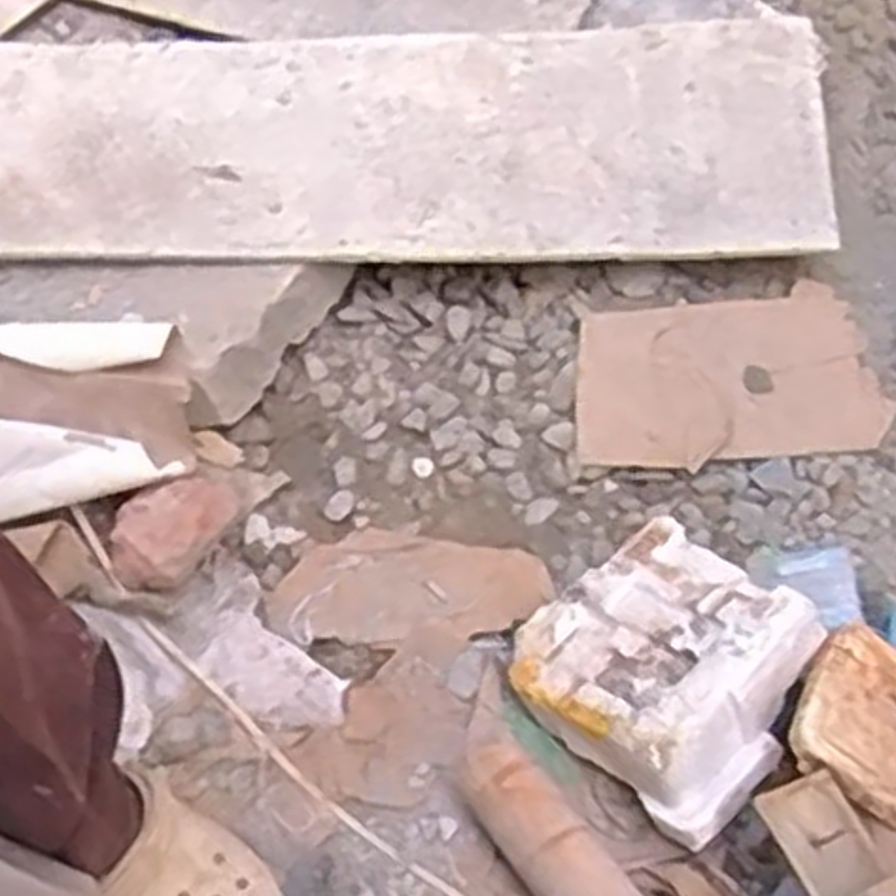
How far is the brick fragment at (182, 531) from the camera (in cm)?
97.2
